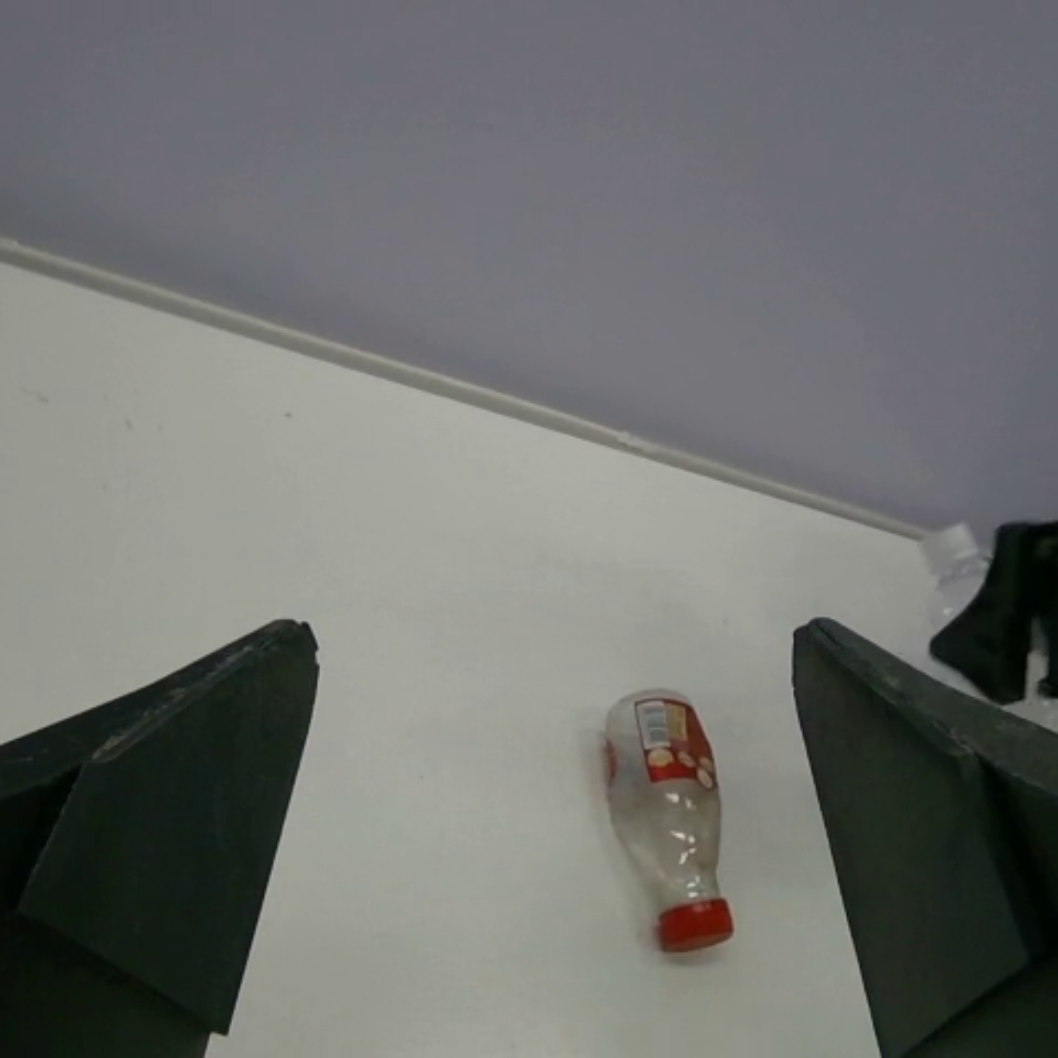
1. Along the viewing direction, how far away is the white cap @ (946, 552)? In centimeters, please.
Around 95.9 centimeters.
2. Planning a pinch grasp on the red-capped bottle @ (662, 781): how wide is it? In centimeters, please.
Around 6.1 centimeters.
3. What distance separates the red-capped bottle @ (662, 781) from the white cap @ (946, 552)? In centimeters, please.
Around 59.2 centimeters.
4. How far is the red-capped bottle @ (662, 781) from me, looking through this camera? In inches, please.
Around 19.9 inches.
